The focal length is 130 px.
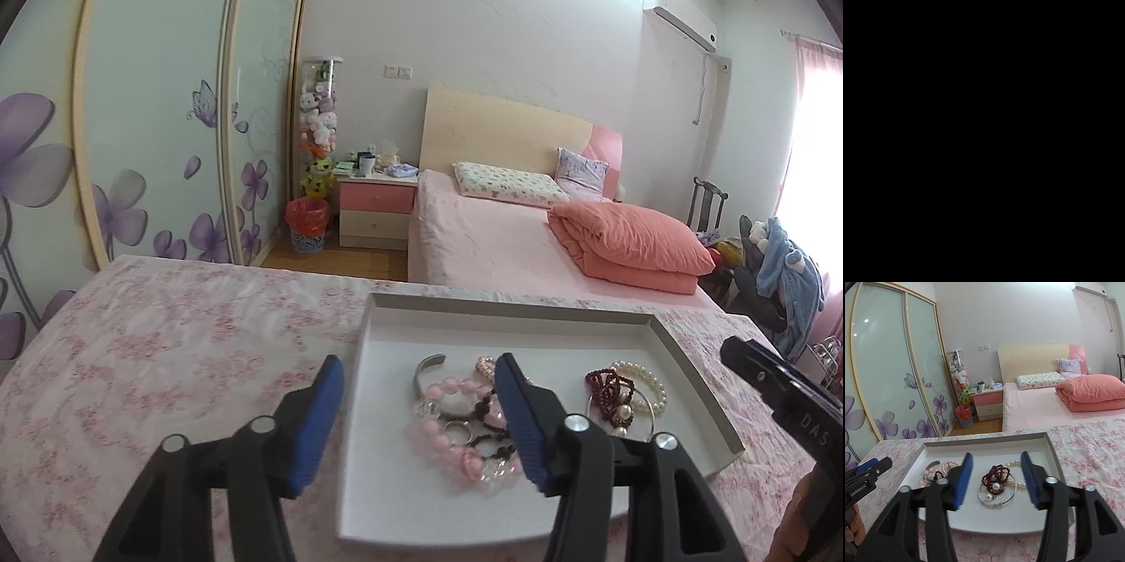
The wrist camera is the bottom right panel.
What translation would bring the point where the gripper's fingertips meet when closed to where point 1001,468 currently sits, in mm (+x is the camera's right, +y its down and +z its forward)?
(18, 50, 106)

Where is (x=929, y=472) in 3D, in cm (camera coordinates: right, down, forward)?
(-12.6, 11.2, 26.7)

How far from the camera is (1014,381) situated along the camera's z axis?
2.00 m

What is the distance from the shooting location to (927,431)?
1.53 meters

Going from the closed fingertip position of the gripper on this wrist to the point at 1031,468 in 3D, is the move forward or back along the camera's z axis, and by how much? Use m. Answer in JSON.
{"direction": "back", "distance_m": 0.042}

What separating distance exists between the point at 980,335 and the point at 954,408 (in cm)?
130.5

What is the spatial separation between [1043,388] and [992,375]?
921 millimetres

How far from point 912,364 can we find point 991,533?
1657mm

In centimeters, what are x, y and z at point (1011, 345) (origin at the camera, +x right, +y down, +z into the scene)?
(39.8, -120.0, 181.6)

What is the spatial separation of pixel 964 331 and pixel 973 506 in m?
2.30

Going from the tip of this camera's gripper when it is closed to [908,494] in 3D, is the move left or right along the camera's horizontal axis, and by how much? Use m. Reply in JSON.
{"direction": "left", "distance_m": 0.060}

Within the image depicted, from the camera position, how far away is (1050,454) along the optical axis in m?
0.23

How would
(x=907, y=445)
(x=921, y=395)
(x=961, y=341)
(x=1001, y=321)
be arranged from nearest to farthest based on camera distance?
(x=907, y=445), (x=921, y=395), (x=1001, y=321), (x=961, y=341)

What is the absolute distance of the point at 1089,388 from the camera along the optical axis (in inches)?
31.37

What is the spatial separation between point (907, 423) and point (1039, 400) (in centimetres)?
136.8

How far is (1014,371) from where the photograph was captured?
193.3cm

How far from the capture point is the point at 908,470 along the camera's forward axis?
0.27m

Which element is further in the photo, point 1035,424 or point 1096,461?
point 1035,424

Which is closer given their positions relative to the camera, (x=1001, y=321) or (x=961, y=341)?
(x=1001, y=321)

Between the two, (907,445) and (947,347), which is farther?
(947,347)

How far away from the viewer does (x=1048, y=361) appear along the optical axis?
1.75m

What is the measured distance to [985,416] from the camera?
206.1cm

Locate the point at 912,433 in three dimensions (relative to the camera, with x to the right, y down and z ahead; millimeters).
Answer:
(-769, 119, 1269)

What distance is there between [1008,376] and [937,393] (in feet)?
3.60

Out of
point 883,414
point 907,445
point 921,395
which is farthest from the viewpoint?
point 921,395

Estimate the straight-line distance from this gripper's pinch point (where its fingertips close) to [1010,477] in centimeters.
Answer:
12.2

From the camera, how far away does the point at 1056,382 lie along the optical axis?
1483 millimetres
